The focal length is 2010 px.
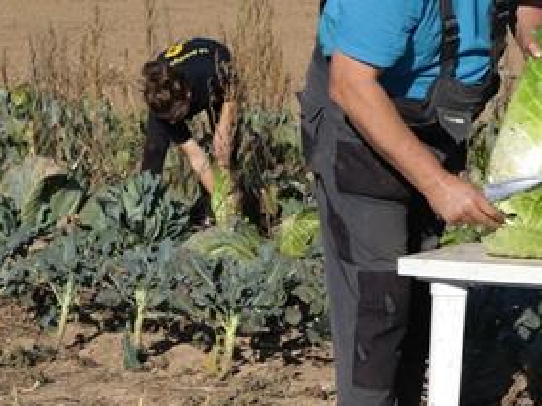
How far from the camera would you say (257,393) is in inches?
261

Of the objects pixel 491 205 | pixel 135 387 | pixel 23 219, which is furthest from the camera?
pixel 23 219

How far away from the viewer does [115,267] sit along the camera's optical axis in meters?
7.24

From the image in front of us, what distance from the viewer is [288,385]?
264 inches

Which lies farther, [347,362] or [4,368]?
[4,368]

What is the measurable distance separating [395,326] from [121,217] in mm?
2808

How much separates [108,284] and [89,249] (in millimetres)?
151

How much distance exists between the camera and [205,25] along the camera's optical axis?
82.5 feet

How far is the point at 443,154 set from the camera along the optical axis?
5.09 metres

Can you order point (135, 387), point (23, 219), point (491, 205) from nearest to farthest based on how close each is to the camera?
point (491, 205), point (135, 387), point (23, 219)

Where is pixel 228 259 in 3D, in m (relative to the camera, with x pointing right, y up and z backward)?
(-0.14, -0.19, -6.94)

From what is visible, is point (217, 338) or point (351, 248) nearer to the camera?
point (351, 248)

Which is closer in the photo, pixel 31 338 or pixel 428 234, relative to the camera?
pixel 428 234

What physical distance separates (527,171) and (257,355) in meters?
2.31

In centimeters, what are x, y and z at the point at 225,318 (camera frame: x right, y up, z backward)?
(-16, -39, -685)

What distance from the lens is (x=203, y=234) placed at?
24.2 feet

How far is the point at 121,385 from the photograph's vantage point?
6794mm

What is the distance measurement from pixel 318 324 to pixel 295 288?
0.15 m

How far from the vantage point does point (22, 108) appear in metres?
9.45

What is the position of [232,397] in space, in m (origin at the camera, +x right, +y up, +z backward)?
(-0.12, -0.63, -6.60)

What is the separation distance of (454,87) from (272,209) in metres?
3.35

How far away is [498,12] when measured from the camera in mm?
5010

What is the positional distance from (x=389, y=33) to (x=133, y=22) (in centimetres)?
2150
